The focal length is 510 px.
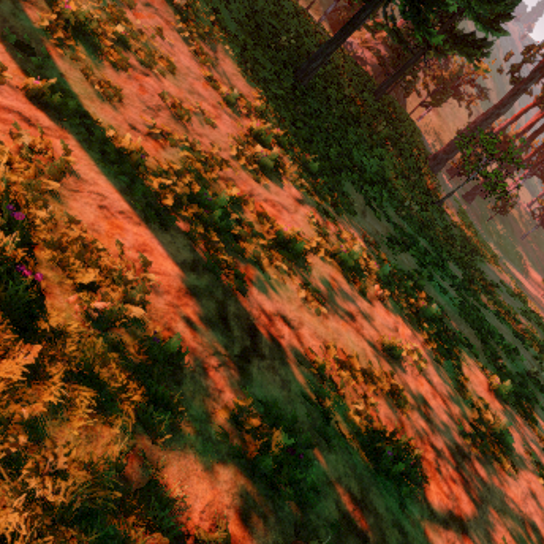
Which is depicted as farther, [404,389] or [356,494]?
[404,389]

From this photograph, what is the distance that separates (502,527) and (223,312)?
19.4ft

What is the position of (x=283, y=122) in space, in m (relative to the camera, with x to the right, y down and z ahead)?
(0.41, -4.63, 15.22)

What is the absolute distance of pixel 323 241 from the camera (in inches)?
452

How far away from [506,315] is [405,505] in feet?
57.6

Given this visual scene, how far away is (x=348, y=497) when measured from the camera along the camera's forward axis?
5.66m

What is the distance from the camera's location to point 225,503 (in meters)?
4.17

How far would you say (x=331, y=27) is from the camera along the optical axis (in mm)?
48436

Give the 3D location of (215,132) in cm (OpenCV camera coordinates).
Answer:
(-120, -312, 1107)

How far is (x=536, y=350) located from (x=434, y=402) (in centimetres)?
1406

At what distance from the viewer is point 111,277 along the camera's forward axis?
4940mm

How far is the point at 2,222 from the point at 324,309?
19.2 ft

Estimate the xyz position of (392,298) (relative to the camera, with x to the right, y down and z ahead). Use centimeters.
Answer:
(299, 60, 1223)

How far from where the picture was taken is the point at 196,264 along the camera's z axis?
6768mm

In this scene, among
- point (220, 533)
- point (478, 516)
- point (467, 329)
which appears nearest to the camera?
point (220, 533)

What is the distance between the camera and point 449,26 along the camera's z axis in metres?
28.0

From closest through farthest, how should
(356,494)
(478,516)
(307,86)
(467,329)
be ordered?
(356,494) < (478,516) < (467,329) < (307,86)

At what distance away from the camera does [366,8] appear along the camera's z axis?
17294 mm

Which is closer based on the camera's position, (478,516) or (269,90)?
(478,516)

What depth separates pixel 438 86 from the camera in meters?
43.2

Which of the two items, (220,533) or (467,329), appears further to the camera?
(467,329)

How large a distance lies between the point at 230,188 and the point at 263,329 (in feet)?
12.5

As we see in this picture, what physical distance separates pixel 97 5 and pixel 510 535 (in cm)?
1232
